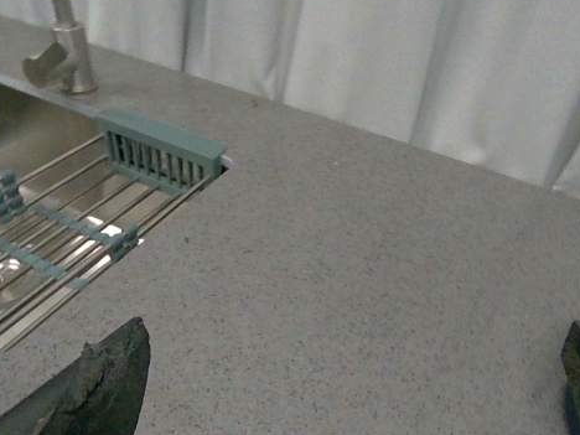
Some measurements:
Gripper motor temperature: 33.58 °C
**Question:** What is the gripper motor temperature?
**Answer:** The gripper motor temperature is 33.58 °C.

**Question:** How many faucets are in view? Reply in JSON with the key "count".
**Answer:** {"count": 1}

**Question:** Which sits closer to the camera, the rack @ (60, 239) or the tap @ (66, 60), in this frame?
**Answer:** The rack.

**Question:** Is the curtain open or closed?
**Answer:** Closed

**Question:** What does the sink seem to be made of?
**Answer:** Stainless steel

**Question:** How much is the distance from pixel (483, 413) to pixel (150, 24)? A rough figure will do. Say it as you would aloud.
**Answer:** Seventy-four centimetres.

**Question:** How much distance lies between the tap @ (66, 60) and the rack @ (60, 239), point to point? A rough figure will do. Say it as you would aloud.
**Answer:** Twenty-eight centimetres.

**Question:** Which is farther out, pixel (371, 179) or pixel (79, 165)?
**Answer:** Pixel (79, 165).

